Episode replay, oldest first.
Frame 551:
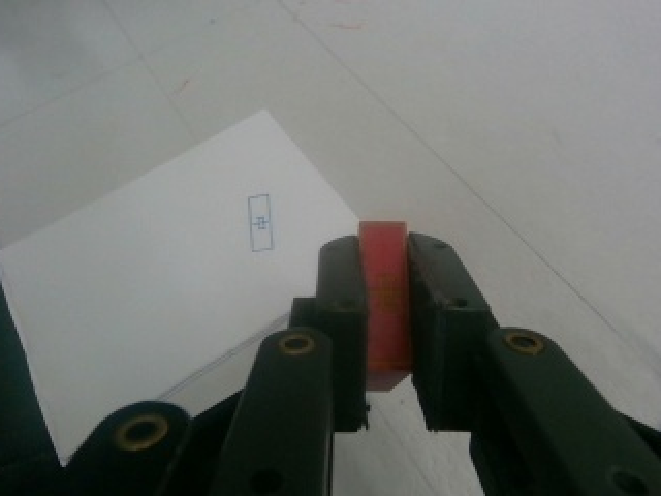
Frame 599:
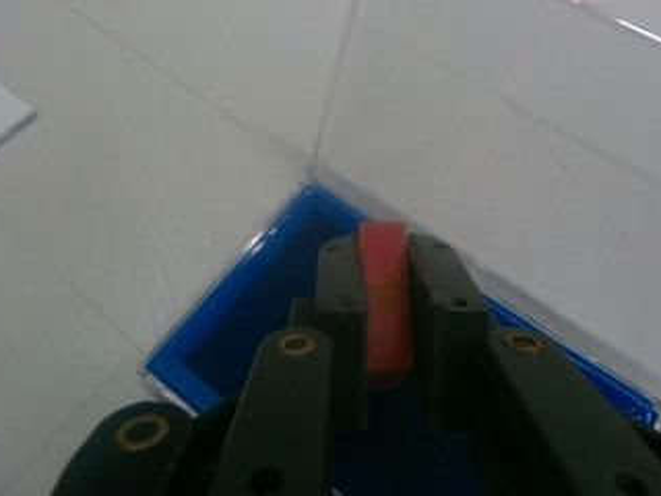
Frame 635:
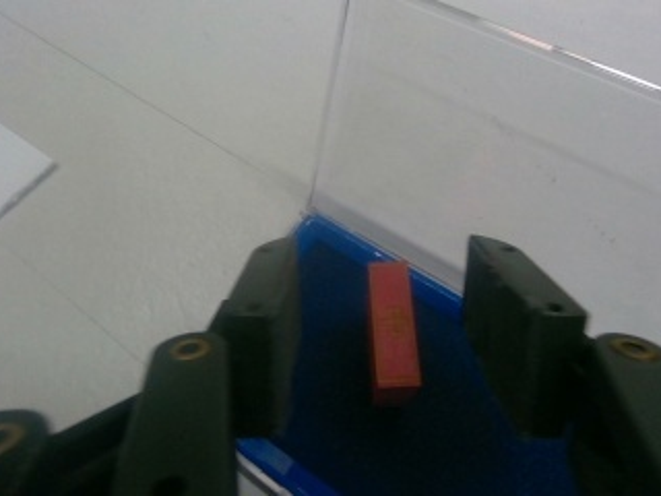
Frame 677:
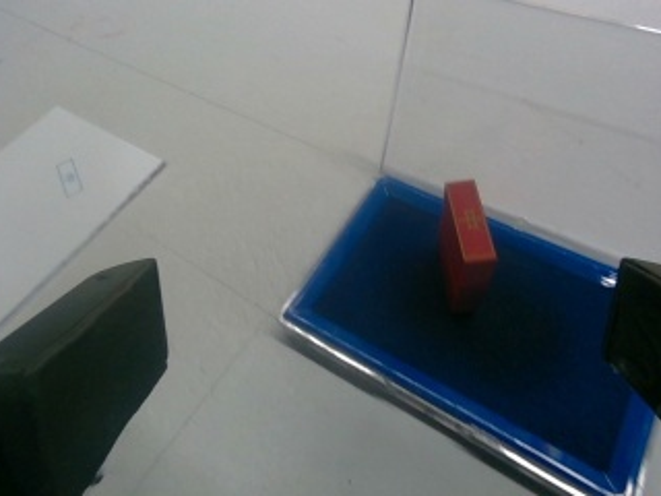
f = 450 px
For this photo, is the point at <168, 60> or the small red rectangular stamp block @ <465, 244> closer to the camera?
the small red rectangular stamp block @ <465, 244>
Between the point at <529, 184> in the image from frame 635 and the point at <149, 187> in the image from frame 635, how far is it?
169 mm
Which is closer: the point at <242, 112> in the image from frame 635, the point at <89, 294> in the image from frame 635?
the point at <89, 294> in the image from frame 635
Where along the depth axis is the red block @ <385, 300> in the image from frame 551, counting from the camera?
96 mm
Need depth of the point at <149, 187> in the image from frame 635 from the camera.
204 mm
